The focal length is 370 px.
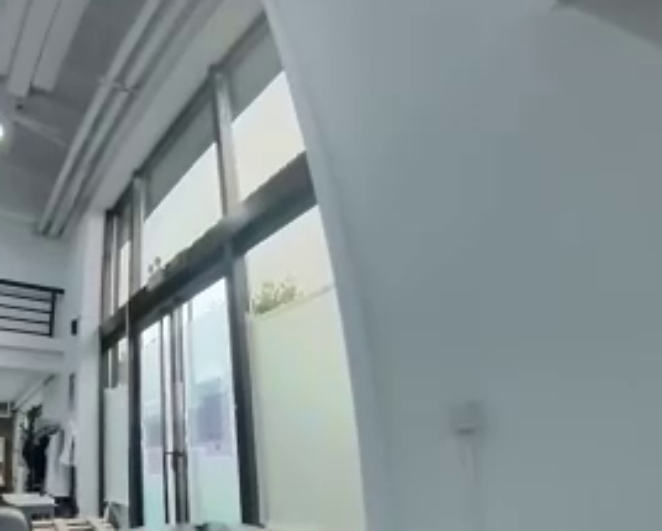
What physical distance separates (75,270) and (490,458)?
16.399 feet

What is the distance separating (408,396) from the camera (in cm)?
118.0

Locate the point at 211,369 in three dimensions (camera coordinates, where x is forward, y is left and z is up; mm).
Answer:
(2321, 775, -687)

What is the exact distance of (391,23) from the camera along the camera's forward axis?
1.63m

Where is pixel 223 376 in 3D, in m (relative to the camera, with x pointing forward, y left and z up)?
(2.220, 0.658, -0.702)

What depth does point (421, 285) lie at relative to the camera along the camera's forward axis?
1.27 metres

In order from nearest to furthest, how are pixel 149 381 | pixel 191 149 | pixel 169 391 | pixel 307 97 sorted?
pixel 307 97, pixel 169 391, pixel 149 381, pixel 191 149

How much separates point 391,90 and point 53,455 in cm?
401.3

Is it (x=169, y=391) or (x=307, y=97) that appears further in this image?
(x=169, y=391)

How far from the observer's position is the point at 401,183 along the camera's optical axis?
1.42 metres

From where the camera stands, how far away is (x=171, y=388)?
2475mm

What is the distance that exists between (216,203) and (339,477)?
2145 mm

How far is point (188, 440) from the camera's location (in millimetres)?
2253

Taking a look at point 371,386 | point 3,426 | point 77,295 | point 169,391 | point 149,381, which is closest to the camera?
point 371,386

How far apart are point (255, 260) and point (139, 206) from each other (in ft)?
7.36

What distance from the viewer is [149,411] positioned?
2697mm

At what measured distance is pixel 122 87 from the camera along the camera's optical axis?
10.760 feet

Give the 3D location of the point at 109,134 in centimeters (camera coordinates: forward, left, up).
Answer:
(377.8, 243.3, 163.5)

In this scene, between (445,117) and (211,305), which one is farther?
(211,305)

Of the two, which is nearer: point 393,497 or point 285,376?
point 393,497

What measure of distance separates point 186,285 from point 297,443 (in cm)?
155.1

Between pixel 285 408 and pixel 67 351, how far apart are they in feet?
11.59

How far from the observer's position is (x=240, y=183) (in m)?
2.70
